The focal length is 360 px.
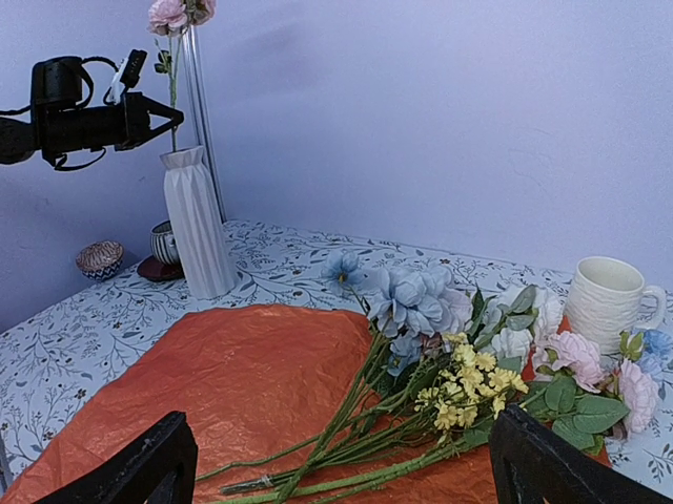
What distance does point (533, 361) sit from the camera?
11.71 inches

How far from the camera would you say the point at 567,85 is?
403 millimetres

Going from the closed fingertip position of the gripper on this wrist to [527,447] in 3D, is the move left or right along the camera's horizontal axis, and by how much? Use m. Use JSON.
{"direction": "right", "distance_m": 0.047}

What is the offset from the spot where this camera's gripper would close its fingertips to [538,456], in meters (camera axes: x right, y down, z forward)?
(0.047, -0.002, -0.026)

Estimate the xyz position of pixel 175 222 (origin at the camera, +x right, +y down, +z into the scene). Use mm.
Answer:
(-248, -43, 506)

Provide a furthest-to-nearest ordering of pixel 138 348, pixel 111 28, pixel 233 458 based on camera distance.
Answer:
pixel 111 28 → pixel 138 348 → pixel 233 458

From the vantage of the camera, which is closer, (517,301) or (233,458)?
(233,458)

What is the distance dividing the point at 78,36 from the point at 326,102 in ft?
1.955

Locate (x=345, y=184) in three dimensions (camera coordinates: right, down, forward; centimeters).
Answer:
(1.4, -13.1, 70.3)

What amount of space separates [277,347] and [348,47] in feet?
1.702

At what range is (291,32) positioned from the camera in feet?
2.061

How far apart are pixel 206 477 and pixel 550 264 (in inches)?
22.17

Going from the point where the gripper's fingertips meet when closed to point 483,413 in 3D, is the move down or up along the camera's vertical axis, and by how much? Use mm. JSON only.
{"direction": "down", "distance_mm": 76}

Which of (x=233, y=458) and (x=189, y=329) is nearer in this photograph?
(x=233, y=458)

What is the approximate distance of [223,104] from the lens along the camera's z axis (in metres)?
0.813

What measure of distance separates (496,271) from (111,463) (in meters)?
0.572

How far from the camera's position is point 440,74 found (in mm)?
511

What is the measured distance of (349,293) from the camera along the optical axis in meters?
0.534

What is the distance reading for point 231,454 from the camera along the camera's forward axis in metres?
0.278

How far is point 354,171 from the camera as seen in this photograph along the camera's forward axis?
677mm

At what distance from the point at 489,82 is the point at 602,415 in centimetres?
46.6

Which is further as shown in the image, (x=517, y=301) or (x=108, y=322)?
(x=108, y=322)

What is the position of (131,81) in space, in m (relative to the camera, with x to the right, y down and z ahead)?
(-0.281, -0.230, 0.394)

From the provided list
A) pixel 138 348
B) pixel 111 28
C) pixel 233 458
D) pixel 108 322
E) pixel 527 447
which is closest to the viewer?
pixel 527 447

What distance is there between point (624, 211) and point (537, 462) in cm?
52.7

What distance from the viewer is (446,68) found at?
0.500m

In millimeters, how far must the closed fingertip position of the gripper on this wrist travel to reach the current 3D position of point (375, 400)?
239
